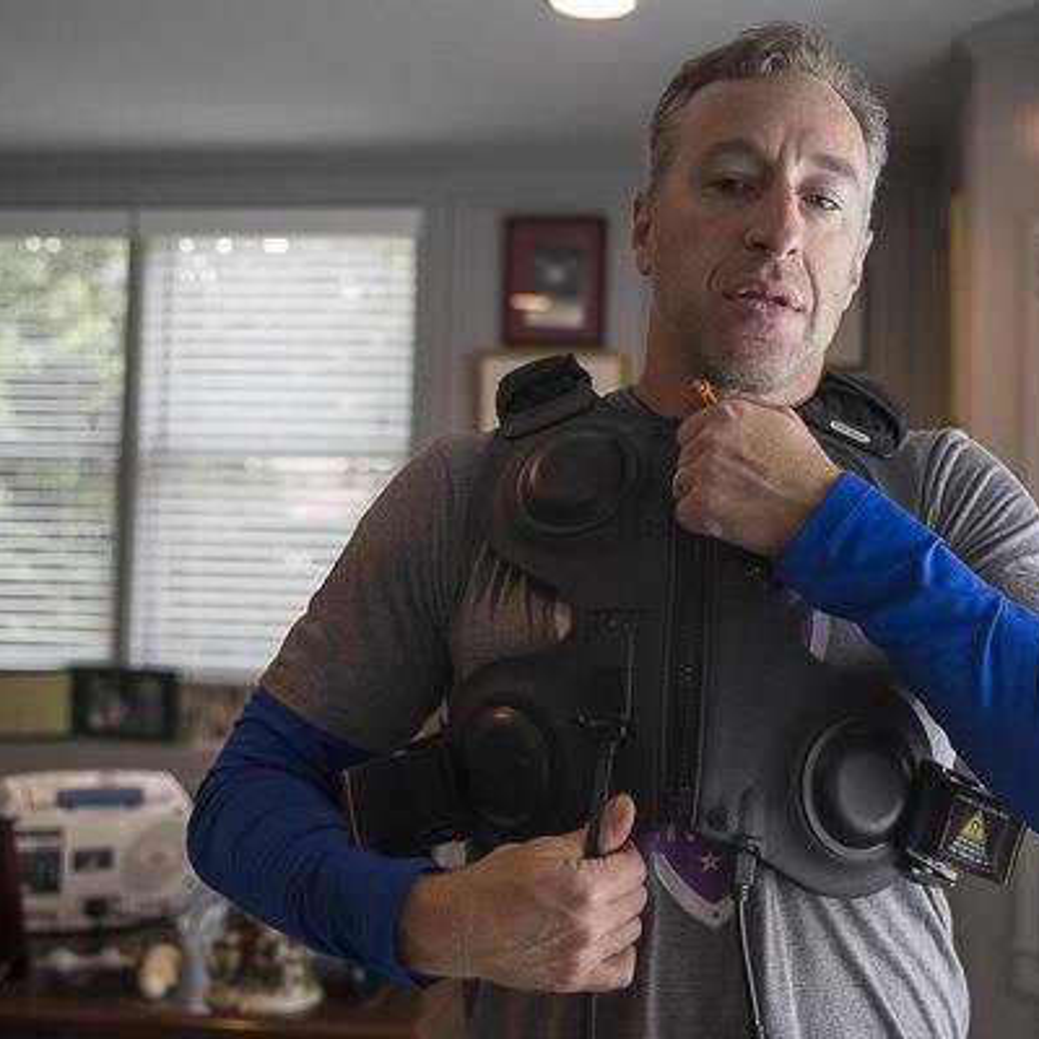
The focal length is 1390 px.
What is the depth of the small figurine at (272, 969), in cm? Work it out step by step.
Opposite edges: (207, 988), (322, 988)
Physical size ≈ 19.6 cm
Size in pixels = 322 − 207 = 115 px
Distance from the camera = focal length × physical size ÷ size in pixels = 1390 × 19.6 ÷ 115 = 236.9 cm
